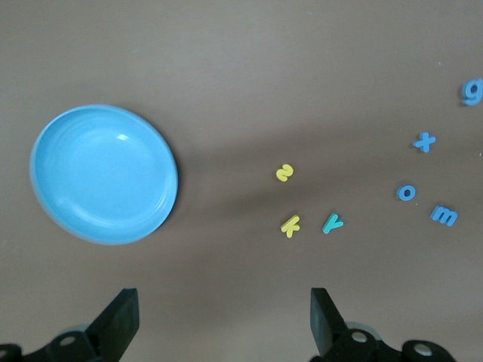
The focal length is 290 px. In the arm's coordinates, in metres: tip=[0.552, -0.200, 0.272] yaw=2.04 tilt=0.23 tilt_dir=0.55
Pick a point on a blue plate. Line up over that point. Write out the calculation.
Blue plate: at (105, 174)
Going straight down, the gripper lands at: (232, 167)
Error right in the picture ≈ -0.185 m
Error up in the picture ≈ -0.004 m
Picture right, in the arm's axes = (cos(yaw), sin(yaw)) = (cos(2.04), sin(2.04)) = (-0.452, 0.892)
Picture up, in the arm's axes = (-sin(yaw), cos(yaw)) = (-0.892, -0.452)
Move = error right × picture right + error up × picture up = -0.185 × (-0.452, 0.892) + (-0.004) × (-0.892, -0.452) = (0.087, -0.163) m
Goal = tip + move = (0.552, -0.200) + (0.087, -0.163) = (0.639, -0.363) m
Length of the move = √(0.087² + (-0.163)²) = 0.185 m
Already lined up (within 0.02 m)? 0.185 ≥ 0.02, so no
